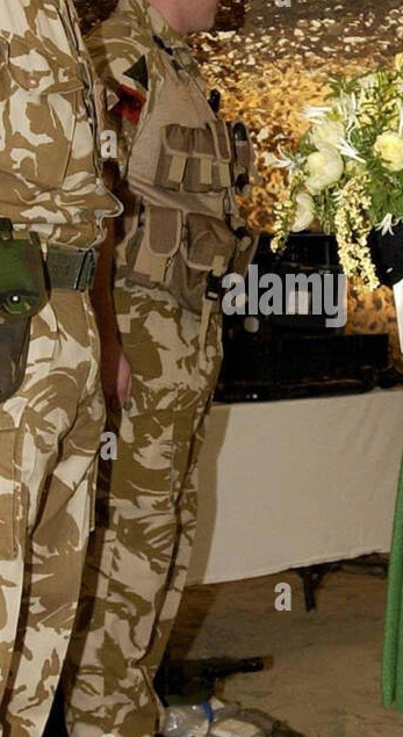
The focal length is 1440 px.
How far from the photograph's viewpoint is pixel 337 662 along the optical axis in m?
4.16

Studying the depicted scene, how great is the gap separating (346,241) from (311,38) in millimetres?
4094

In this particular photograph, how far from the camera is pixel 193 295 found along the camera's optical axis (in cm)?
292

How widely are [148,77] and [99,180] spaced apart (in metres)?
0.69

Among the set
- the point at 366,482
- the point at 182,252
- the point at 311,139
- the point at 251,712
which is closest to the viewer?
the point at 311,139

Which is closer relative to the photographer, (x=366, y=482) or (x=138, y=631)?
(x=138, y=631)

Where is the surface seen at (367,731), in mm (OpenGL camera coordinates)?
(400, -875, -3457)

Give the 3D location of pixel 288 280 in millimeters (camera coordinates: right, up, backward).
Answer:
(275, 278, -4520)

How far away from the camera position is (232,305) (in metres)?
4.39

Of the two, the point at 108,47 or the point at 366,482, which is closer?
the point at 108,47

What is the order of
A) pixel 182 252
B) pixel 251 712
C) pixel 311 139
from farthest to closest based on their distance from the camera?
pixel 251 712 > pixel 182 252 > pixel 311 139

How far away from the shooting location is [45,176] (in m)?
2.22

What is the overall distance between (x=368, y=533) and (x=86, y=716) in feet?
4.53

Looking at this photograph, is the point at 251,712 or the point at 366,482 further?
the point at 366,482

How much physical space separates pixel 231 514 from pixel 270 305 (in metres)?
0.91

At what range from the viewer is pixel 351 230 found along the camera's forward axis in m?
1.92

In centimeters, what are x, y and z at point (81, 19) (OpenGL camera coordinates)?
(-47, 138, -571)

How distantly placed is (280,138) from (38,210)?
3.80 meters

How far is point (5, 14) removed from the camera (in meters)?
2.20

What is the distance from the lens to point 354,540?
403 cm

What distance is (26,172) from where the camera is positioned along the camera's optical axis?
220 centimetres

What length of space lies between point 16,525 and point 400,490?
1.89 feet

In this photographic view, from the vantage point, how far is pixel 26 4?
2.24m
